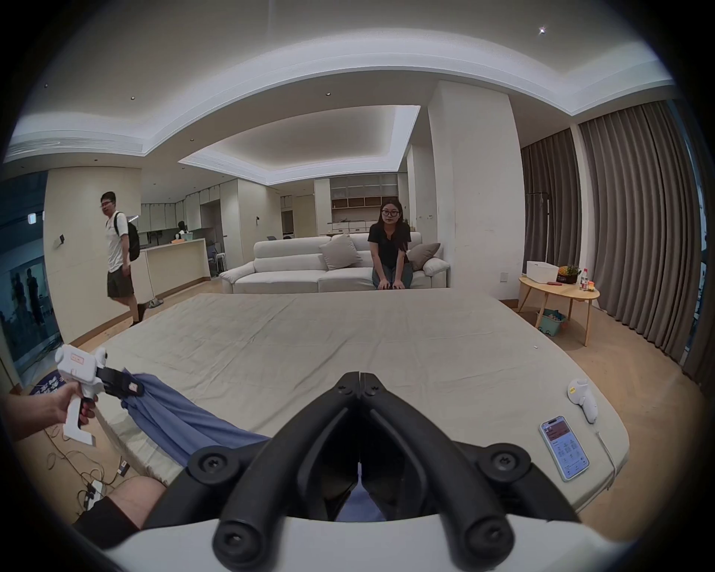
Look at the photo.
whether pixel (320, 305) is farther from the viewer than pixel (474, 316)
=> Yes
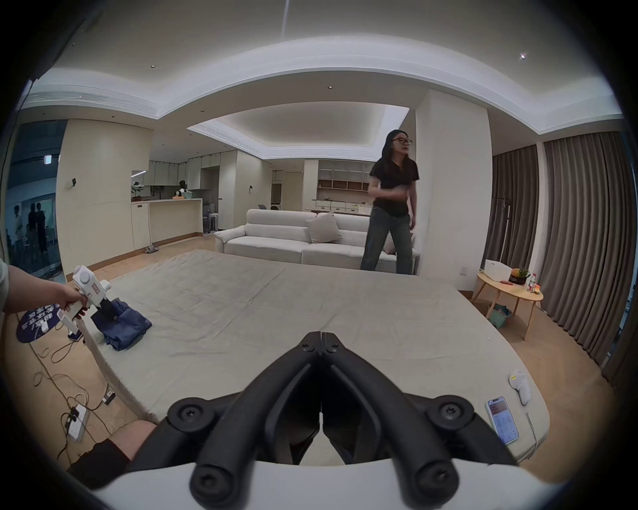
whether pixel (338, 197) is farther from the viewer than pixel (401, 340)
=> Yes
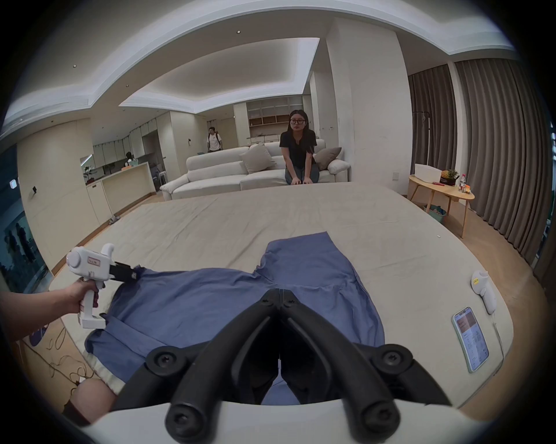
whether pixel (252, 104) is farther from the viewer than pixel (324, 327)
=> Yes
